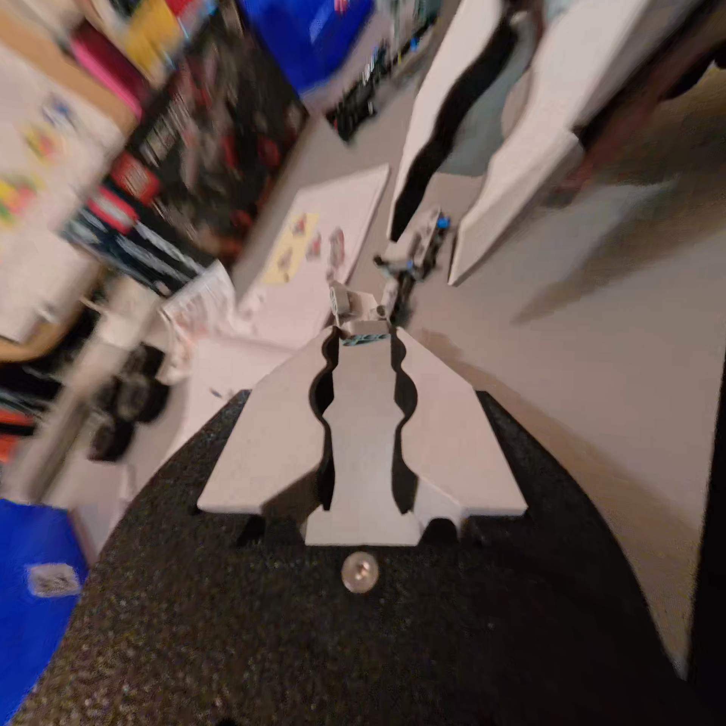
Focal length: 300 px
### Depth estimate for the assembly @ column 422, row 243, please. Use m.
0.22m

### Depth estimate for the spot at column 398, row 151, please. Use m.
0.30m

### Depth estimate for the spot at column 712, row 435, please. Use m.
0.12m

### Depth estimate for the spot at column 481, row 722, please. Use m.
0.04m

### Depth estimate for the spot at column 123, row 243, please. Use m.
0.32m

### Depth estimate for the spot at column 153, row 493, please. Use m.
0.07m

